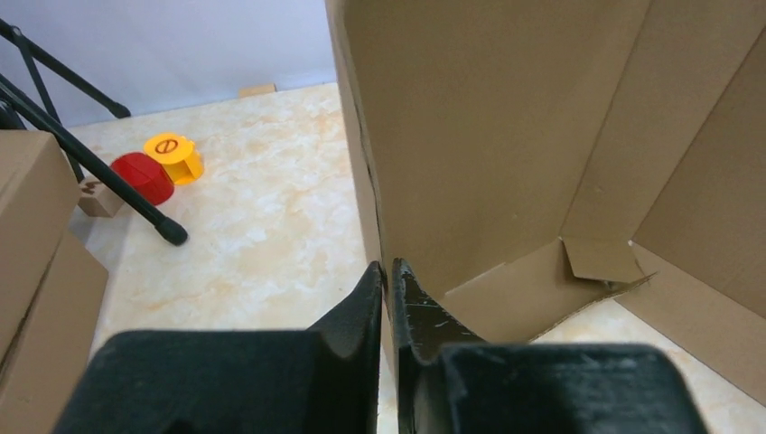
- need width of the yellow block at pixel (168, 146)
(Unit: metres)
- Probably around 0.040 metres.
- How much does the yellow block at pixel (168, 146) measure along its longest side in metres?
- I'd guess 0.066 metres.
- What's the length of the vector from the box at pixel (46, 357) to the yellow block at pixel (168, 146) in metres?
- About 0.234 metres, straight-line.
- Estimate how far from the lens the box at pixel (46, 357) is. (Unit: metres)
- Close to 0.259 metres.
